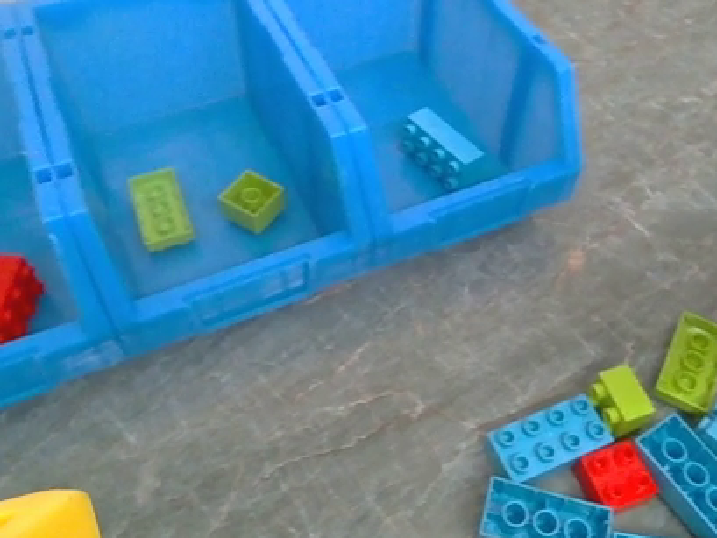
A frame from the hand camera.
Tapping the blue brick seen at [528, 521] on its right side as the camera sees it: will that move the blue brick seen at [528, 521] away from the red lego seen at [2, 305]?
Answer: No
From the camera's view, which of right or left makes the statement 'the light blue lego seen at [540, 442] lies to the ___ of the red lego seen at [2, 305]' untrue?
Answer: Left
Is there more horizontal room between the light blue lego seen at [540, 442] and the right edge of the photo than between it and the left edge?
Answer: No
